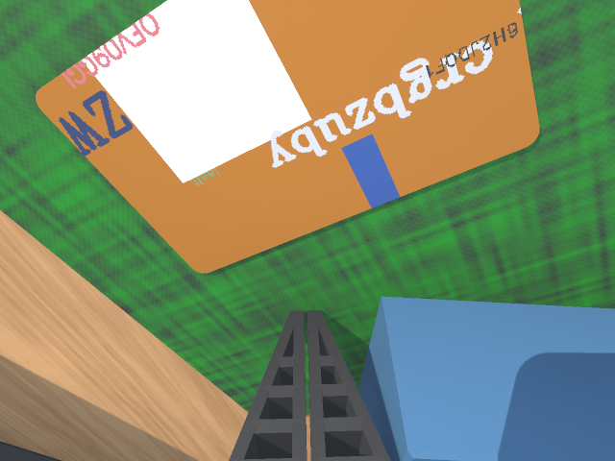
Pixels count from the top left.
**What distance separates the block @ column 491, row 380 from the camera (millimetres)?**
Close to 86 mm.

**I'd like to know the distance between point column 74, row 367 and the card @ column 293, row 111. [millimetres]**
That's roughly 125 mm.

**Guess how far the card @ column 293, row 111 is from the lens. [millimetres]**
Maybe 74 mm.

**Is point column 455, row 200 less than 60 mm from the camera?**
Nope.

**What's the z-distance of point column 51, row 454 from the camera (millimetres)?**
Approximately 183 mm.

